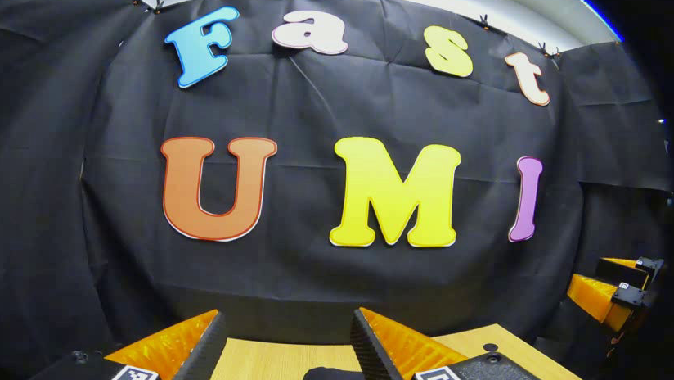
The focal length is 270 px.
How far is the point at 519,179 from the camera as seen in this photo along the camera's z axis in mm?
648

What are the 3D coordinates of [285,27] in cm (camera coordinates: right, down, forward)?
(-12.6, -54.6, 62.1)

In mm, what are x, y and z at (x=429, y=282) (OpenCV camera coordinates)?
(249, 263, 617)

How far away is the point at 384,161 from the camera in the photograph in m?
0.62

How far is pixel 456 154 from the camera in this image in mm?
645

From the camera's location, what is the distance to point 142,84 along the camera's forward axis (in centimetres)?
55.0

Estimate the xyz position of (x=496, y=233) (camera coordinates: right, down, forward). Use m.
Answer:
(0.459, 0.127, 0.638)

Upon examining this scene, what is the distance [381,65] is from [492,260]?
691 millimetres

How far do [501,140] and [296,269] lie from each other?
69.9 cm

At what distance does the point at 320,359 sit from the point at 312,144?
63.7cm

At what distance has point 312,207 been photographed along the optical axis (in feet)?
1.99

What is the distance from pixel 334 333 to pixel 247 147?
0.60 m

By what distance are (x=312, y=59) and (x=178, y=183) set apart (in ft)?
1.69

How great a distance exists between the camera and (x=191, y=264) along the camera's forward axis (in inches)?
21.77

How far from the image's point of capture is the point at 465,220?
0.63 meters

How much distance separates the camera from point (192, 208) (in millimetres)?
573

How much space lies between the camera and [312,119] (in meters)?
0.63

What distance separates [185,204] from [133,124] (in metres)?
0.31
